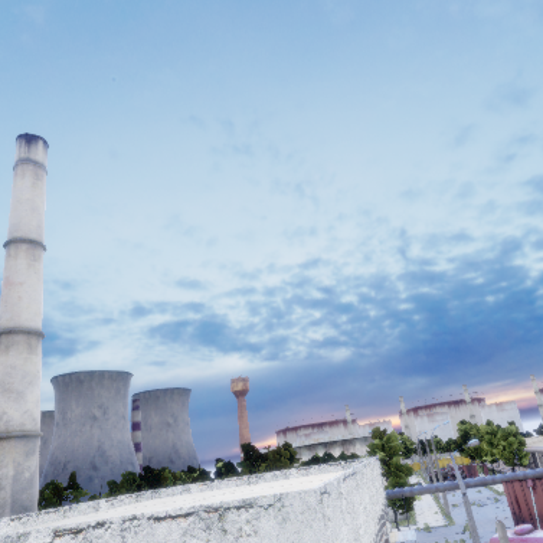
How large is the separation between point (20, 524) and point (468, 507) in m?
27.2

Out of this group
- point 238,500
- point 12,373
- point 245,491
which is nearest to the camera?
point 238,500

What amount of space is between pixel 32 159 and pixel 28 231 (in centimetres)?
574

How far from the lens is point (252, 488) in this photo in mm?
27956

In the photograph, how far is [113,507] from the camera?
31.9 metres

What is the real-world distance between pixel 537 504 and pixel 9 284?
109 feet

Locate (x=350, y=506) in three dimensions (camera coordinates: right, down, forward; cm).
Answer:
(251, 729, 1364)

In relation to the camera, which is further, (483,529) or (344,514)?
(483,529)

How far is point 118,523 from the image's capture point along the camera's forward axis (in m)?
10.4

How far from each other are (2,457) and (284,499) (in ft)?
75.9

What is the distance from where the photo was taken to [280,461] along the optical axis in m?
39.4

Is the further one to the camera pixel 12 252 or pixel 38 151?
pixel 38 151

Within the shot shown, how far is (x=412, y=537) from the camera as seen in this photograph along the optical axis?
26874mm

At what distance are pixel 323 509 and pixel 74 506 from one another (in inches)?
976

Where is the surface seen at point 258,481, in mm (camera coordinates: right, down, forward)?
(-790, 16288, 34764)

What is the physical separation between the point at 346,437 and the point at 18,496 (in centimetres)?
3769

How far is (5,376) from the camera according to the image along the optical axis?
28276mm

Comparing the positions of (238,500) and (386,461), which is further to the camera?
(386,461)

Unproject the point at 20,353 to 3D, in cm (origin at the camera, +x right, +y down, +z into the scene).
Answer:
(-1479, 509, 2901)

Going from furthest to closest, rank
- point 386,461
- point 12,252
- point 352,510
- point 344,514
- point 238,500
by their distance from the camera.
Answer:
point 386,461 > point 12,252 > point 352,510 > point 344,514 > point 238,500

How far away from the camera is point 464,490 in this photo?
30473 mm

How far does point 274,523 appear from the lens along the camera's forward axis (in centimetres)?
953

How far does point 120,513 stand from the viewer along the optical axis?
2445 cm
